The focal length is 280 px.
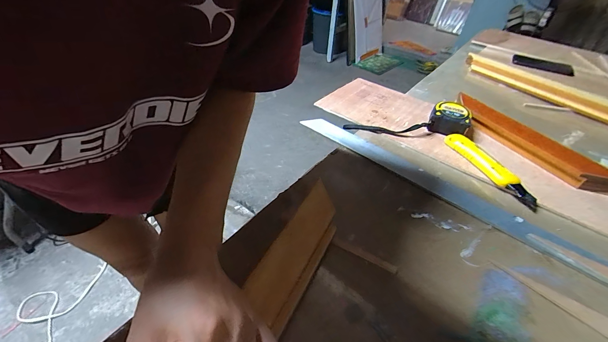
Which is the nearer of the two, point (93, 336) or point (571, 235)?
point (571, 235)

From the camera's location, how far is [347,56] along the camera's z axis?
103.93 inches

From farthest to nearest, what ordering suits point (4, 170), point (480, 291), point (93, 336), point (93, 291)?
point (93, 291) > point (93, 336) > point (480, 291) > point (4, 170)

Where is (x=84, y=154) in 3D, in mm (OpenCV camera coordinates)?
(-184, -14, 233)

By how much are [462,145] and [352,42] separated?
2524 millimetres

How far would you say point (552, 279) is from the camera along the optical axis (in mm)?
318

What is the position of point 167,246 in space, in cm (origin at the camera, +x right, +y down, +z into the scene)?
(-11.3, 6.2, 23.0)

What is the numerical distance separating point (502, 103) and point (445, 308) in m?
0.693

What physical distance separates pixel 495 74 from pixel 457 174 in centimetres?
50.0

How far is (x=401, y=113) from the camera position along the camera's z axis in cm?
57.0

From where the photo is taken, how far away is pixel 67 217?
1.617ft

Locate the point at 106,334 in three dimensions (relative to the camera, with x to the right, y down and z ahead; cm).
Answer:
(-66.2, 54.6, 93.0)

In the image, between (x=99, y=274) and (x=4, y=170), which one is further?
(x=99, y=274)

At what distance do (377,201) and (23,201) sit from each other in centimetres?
56.8

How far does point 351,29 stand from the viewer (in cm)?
264.3

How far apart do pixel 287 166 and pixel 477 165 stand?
1.345 meters

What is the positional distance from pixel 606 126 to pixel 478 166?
0.436 m

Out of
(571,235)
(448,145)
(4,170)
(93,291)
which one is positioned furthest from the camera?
(93,291)

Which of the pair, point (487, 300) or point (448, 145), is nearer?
point (487, 300)

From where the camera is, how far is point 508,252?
1.126 ft

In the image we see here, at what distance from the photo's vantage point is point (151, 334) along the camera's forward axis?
18.0 centimetres

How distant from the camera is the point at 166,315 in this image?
0.590 ft

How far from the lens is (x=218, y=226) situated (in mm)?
270
